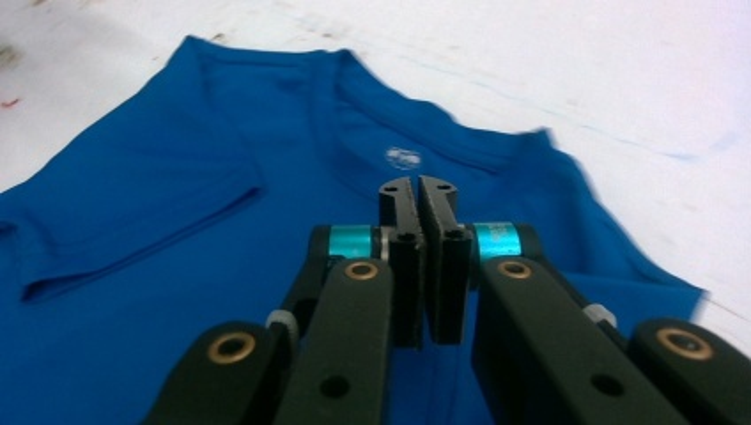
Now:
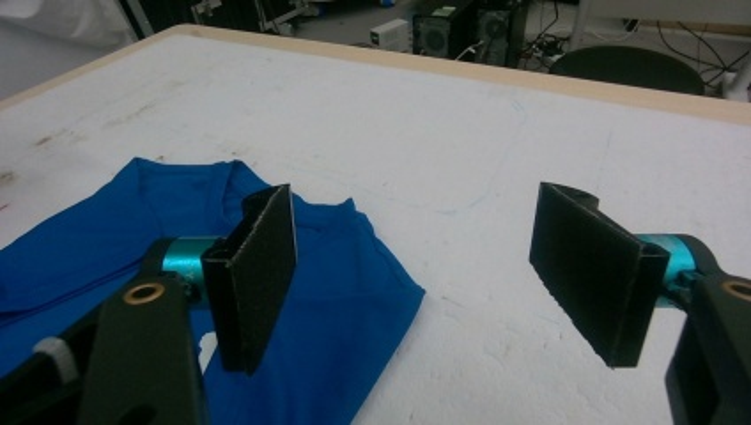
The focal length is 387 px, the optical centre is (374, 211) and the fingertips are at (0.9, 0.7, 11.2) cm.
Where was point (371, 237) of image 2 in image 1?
[589, 198]
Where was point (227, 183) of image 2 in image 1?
[334, 85]
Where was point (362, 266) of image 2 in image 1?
[582, 243]
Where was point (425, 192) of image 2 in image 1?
[640, 119]
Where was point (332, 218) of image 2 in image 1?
[512, 156]
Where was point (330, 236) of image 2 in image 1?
[517, 187]
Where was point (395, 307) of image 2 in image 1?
[655, 310]
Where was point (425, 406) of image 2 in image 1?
out of view
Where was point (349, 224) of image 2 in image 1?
[554, 173]
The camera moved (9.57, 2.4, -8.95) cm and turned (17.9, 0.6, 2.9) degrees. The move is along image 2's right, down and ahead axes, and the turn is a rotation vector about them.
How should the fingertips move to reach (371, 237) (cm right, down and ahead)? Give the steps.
Same point in image 1: (589, 198)
Lens distortion: small
Corrected for the turn = (589, 198) rotated by (-17.9, -0.6, -2.9) degrees = (593, 310)
Parallax in x = 593 − 371 = 222 px
Pixels from centre = 593 − 374 = 219 px
Depth = (focal length × move right − pixels from centre × move ahead) ÷ parallax = (387 × 9.57 − 219 × (-8.95)) ÷ 222 = (3703.59 − (-1960.05)) ÷ 222 = 5663.64 ÷ 222 = 25.5 cm
Right of the camera = (x − centre x) × depth ÷ focal length = (371 − 374) × 25.5 ÷ 387 = -0.2 cm
Down from the camera = (y − centre y) × depth ÷ focal length = (237 − 211) × 25.5 ÷ 387 = 1.7 cm
From the fingertips = (right, down, depth) − fingertips = (-0.2, 1.7, 25.5) − (0.9, 0.7, 11.2) = (-1.1, 1.0, 14.3) cm
Between the fingers? no
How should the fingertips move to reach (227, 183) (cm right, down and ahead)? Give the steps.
Same point in image 1: (334, 85)
Lens distortion: small
Corrected for the turn = (334, 85) rotated by (-17.9, -0.6, -2.9) degrees = (329, 212)
Parallax in x = 329 − 227 = 102 px
Pixels from centre = 329 − 374 = -45 px
Depth = (focal length × move right − pixels from centre × move ahead) ÷ parallax = (387 × 9.57 − (-45) × (-8.95)) ÷ 102 = (3703.59 − 402.75) ÷ 102 = 3300.84 ÷ 102 = 32.4 cm
Right of the camera = (x − centre x) × depth ÷ focal length = (227 − 374) × 32.4 ÷ 387 = -12.3 cm
Down from the camera = (y − centre y) × depth ÷ focal length = (183 − 211) × 32.4 ÷ 387 = -2.3 cm
From the fingertips = (right, down, depth) − fingertips = (-12.3, -2.3, 32.4) − (0.9, 0.7, 11.2) = (-13.2, -3.0, 21.2) cm
Between the fingers? no
